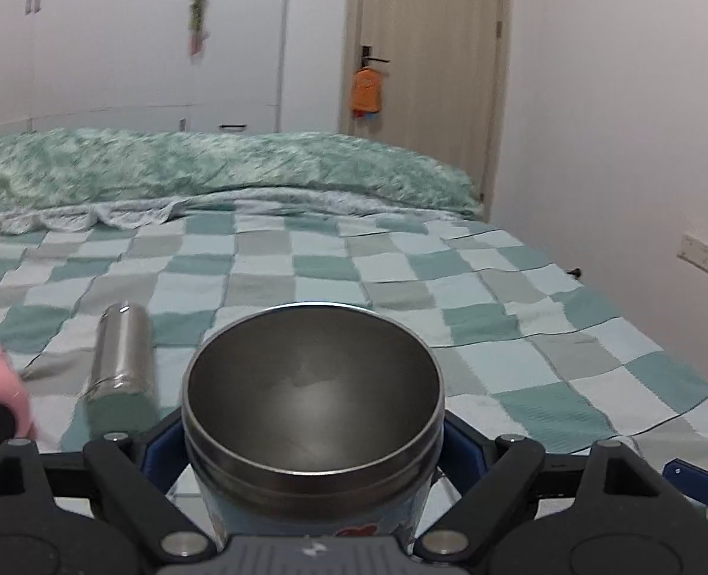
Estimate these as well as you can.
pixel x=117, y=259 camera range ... 649 millimeters
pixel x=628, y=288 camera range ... 1510 millimeters
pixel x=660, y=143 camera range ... 1293 millimeters
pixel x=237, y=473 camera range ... 97 millimeters
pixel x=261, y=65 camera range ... 1853 millimeters
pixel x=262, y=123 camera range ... 1963 millimeters
